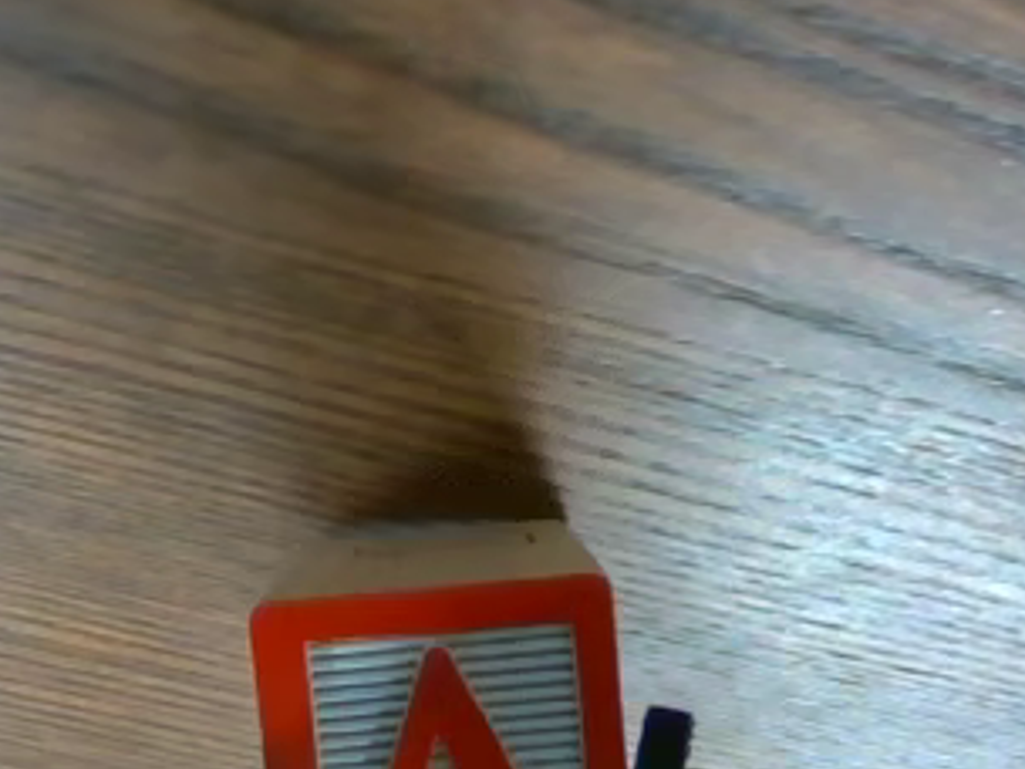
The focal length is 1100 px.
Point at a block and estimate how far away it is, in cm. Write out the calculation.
Position in the image: (433, 635)
Edge pixels: (264, 746), (620, 714)
Size in pixels = √((620 − 264)² + (746 − 714)²) = 357 px
Real size ≈ 3.0 cm
Distance from the camera = focal length × real size ÷ size in pixels = 1100 × 3.0 ÷ 357 = 9.2 cm
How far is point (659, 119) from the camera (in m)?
0.09
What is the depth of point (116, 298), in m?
0.10
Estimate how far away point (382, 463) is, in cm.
11.5
